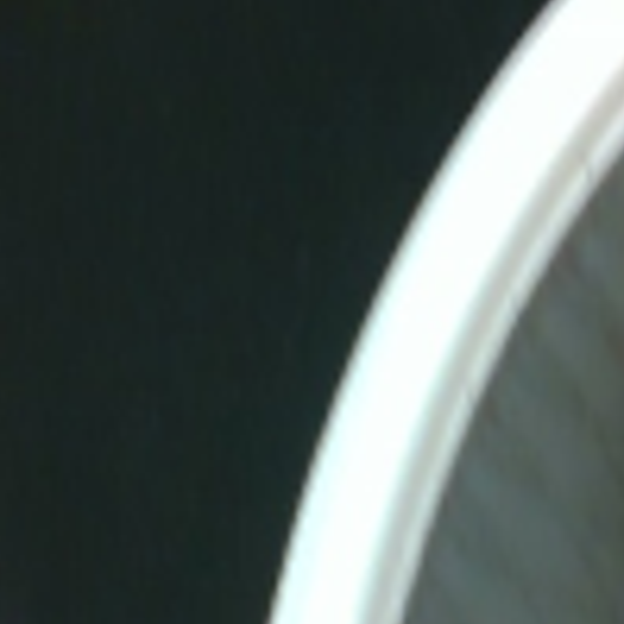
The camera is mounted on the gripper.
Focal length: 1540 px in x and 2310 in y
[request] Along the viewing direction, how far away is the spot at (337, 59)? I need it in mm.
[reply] 430 mm
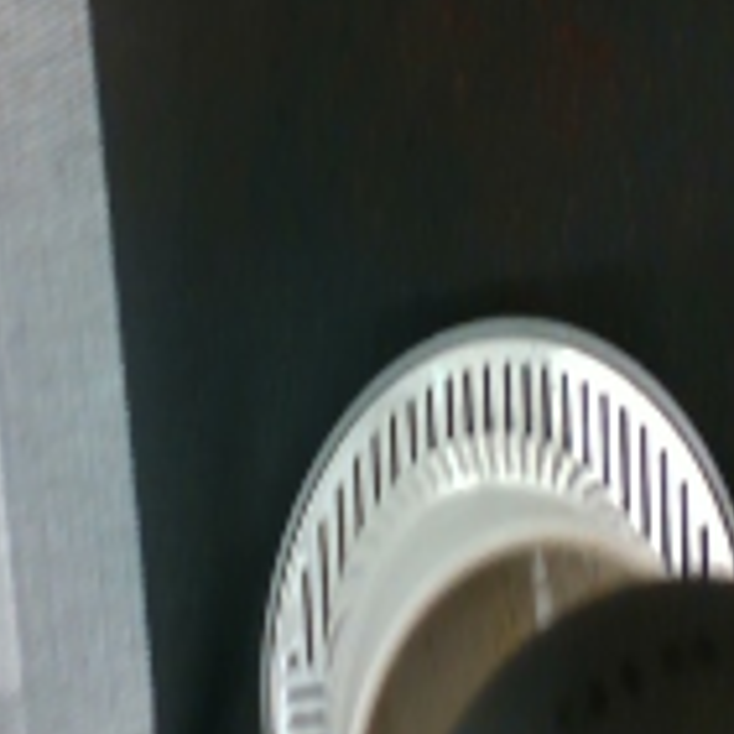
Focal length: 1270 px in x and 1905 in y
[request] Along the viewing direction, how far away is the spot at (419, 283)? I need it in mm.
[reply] 401 mm
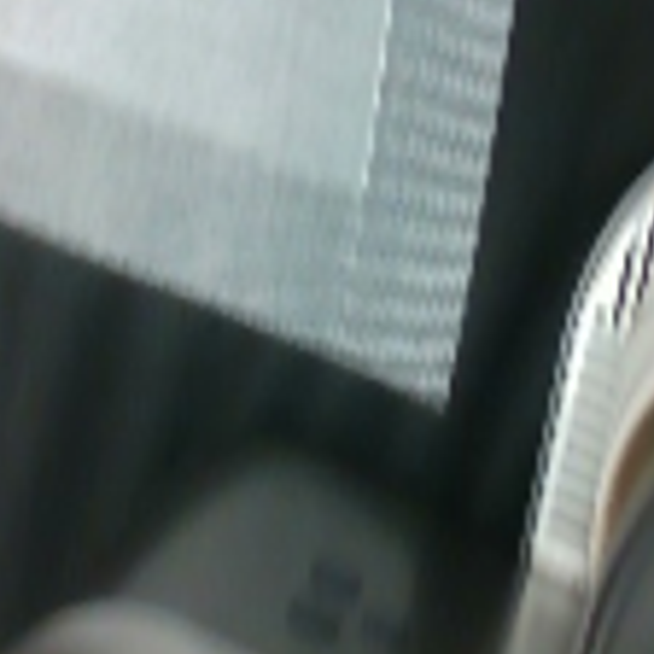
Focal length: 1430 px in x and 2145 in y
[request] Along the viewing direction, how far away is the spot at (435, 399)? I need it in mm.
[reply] 507 mm
